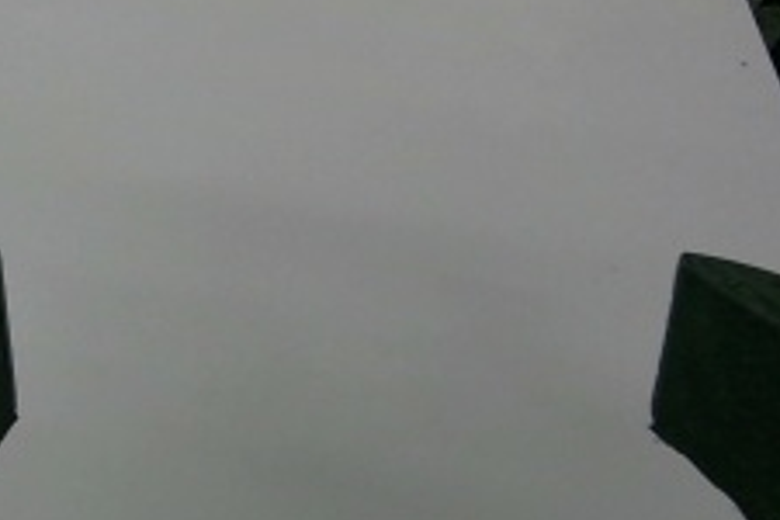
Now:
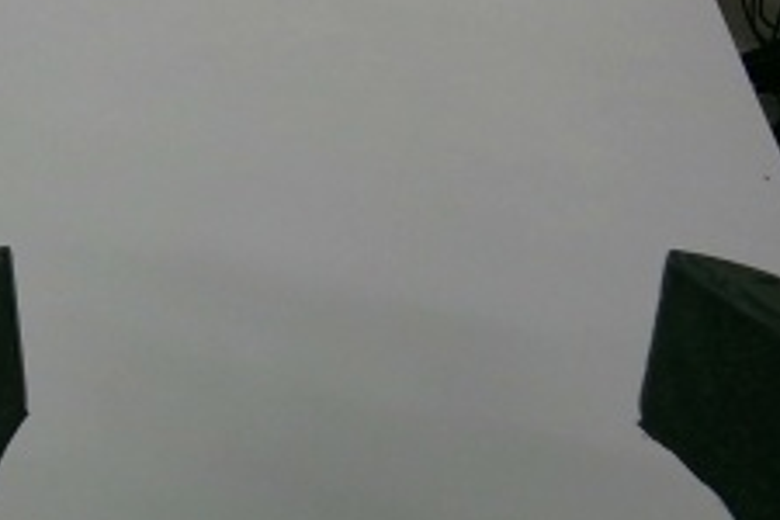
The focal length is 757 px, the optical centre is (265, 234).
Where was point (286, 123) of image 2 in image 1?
[230, 22]
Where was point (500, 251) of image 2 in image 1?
[458, 149]
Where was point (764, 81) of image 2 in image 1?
out of view
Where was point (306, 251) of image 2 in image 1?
[247, 154]
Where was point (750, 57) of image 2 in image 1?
out of view
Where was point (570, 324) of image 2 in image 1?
[530, 222]
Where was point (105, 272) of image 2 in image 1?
[28, 182]
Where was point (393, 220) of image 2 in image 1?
[342, 120]
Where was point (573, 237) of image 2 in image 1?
[538, 133]
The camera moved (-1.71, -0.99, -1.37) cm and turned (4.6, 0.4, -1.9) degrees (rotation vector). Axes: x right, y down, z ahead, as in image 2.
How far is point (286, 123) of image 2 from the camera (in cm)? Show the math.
Same point in image 1: (230, 22)
Lens distortion: small
With the camera's turn undone = (230, 22) rotated by (-4.6, -0.4, 1.9) degrees = (231, 85)
Parallax in x = 231 - 286 = -55 px
Pixels from centre = 231 - 265 = -34 px
Depth = (focal length * move right - pixels from centre * move ahead) / parallax = (757 * (-1.71) - (-34) * (-1.37)) / (-55) = (-1294.47 - 46.58) / (-55) = -1341.05 / (-55) = 24.4 cm
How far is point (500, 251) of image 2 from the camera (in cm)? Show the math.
Same point in image 1: (458, 149)
Lens distortion: small
With the camera's turn undone = (458, 149) rotated by (-4.6, -0.4, 1.9) degrees = (453, 217)
Parallax in x = 453 - 500 = -47 px
Pixels from centre = 453 - 265 = 188 px
Depth = (focal length * move right - pixels from centre * move ahead) / parallax = (757 * (-1.71) - 188 * (-1.37)) / (-47) = (-1294.47 - (-257.56)) / (-47) = -1036.91 / (-47) = 22.1 cm
